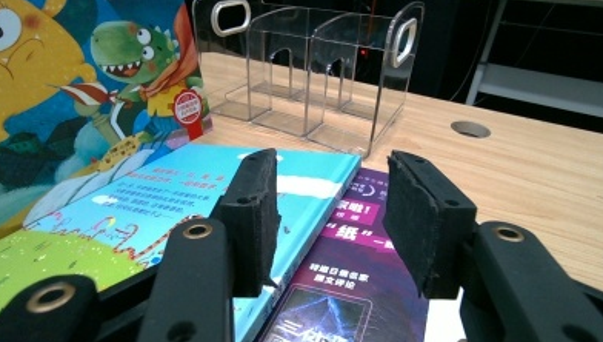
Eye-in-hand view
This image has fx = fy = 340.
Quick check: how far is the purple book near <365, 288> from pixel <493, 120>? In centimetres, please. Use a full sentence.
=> The purple book near <365, 288> and pixel <493, 120> sit about 39.4 centimeters from each other.
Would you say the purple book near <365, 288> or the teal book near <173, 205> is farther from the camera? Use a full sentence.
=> In terms of distance to the camera, between the purple book near <365, 288> and the teal book near <173, 205> the larger belongs to the teal book.
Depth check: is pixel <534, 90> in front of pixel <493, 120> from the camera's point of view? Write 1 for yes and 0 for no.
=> 0
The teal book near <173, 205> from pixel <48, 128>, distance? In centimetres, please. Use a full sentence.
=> The segment joining the teal book near <173, 205> and pixel <48, 128> has a length of 10.7 centimeters.
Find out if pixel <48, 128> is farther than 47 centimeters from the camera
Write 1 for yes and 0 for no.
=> 0
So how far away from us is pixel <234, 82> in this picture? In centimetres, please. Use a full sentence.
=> From the lens, pixel <234, 82> is about 47.5 centimeters away.
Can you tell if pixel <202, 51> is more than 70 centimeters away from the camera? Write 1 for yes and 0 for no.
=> 0
